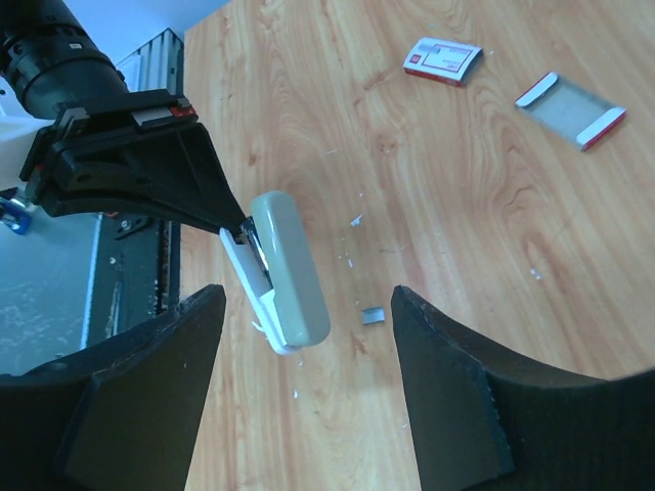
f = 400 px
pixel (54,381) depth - 6.1cm
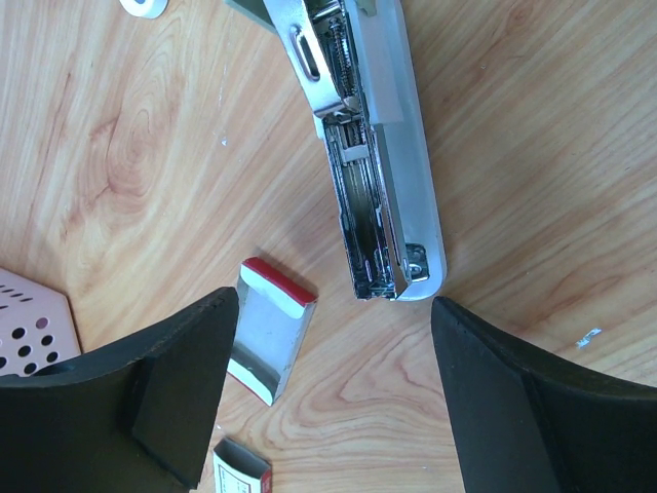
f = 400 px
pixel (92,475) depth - 6.8cm
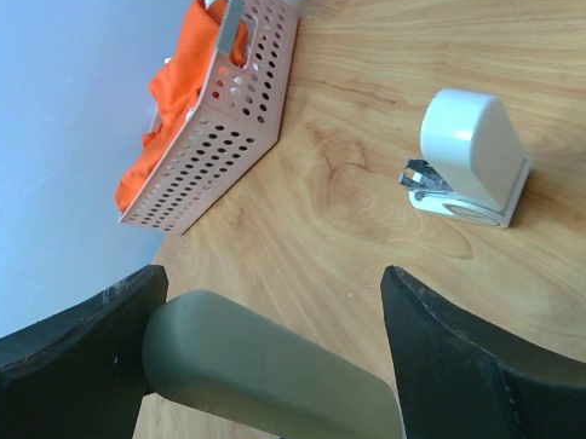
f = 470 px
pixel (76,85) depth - 66.9cm
